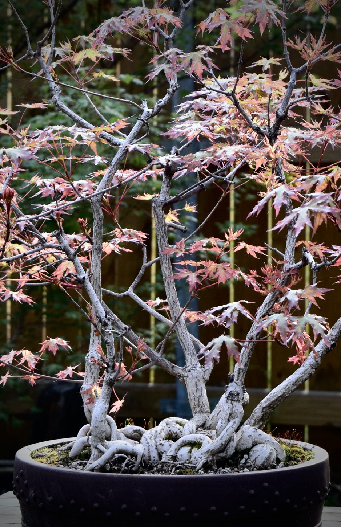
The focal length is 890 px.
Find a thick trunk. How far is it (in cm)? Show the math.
Pixel: (175, 312)
Opposite edges: (164, 171), (200, 424)
Apparent size = sqrt((200 - 164)^2 + (424 - 171)^2) = 256 px
Physical size: about 36.6 cm
Depth = focal length * physical size / apparent size = 890 * 36.6 / 256 = 127.2 cm
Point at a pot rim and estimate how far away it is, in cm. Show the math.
Pixel: (36, 446)
Opposite edges: (15, 458), (327, 458)
Apparent size = 327 - 15 = 312 px
Physical size: about 41.3 cm
Depth = focal length * physical size / apparent size = 890 * 41.3 / 312 = 117.8 cm
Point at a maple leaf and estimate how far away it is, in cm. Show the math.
Pixel: (228, 313)
Opposite edges: (203, 315), (247, 310)
Apparent size = sqrt((247 - 203)^2 + (315 - 310)^2) = 44 px
Physical size: about 5.4 cm
Depth = focal length * physical size / apparent size = 890 * 5.4 / 44 = 109.2 cm
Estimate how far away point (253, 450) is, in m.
1.16
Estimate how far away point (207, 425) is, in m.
1.25
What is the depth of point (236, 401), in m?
1.18
